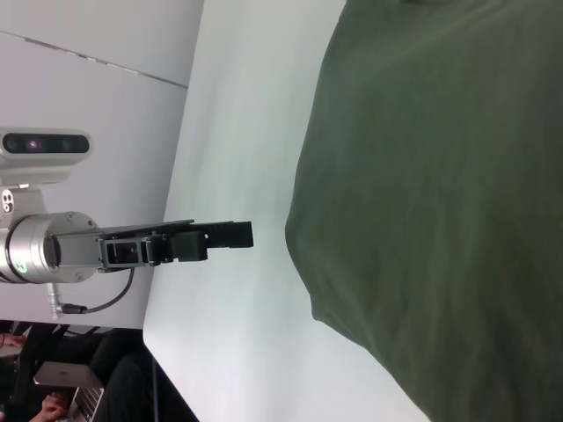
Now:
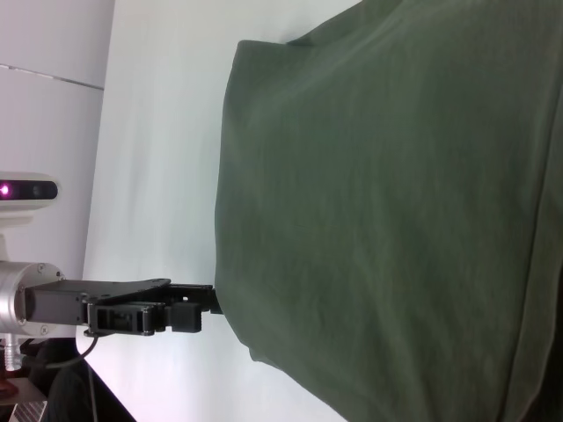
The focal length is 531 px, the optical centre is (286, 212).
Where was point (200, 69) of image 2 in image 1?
[288, 66]
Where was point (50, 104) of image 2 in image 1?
[134, 98]
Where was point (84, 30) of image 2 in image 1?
[172, 28]
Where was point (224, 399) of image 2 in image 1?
[294, 409]
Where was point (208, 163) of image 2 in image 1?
[291, 163]
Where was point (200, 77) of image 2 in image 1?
[287, 75]
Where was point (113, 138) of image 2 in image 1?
[193, 135]
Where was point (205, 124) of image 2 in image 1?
[290, 122]
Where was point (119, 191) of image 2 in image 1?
[195, 187]
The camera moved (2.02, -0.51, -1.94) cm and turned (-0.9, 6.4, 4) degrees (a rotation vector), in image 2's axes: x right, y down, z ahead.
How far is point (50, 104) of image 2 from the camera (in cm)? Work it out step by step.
In image 1: (134, 98)
Lens distortion: small
Without the rotation = (134, 98) rotated by (0.9, -6.4, -4) degrees = (58, 98)
Disparity in x = 58 - 50 = 8 px, too small to triangulate
Depth by eye ≈ 85.3 cm
